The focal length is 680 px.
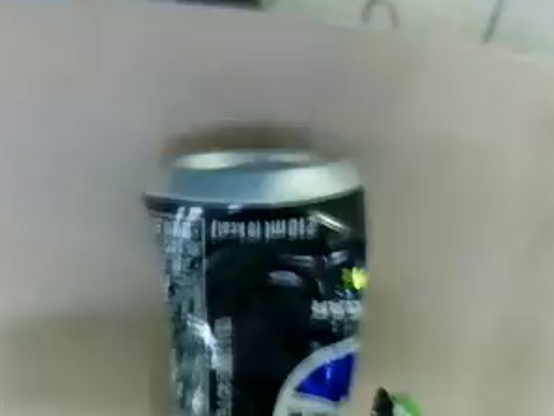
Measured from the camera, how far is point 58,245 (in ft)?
0.479

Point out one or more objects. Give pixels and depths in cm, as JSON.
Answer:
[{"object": "black can", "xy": [258, 392], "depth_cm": 13.3}]

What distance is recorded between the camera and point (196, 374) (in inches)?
5.31

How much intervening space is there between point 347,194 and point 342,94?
30mm

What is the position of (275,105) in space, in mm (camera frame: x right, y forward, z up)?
(0, 151, 23)

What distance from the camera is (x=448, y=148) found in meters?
0.160

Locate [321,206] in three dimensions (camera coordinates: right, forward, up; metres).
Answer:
(0.009, 0.131, 0.000)

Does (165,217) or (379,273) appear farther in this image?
(379,273)

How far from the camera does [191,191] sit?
0.425ft

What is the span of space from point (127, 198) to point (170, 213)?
20 mm

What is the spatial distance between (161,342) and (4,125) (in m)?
0.061

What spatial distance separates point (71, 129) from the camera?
14.2cm

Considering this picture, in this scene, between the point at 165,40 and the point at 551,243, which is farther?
the point at 551,243

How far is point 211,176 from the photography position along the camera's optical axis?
0.129m

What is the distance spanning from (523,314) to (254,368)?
0.263 ft

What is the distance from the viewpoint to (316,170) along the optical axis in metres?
0.131

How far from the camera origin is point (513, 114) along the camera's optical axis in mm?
161
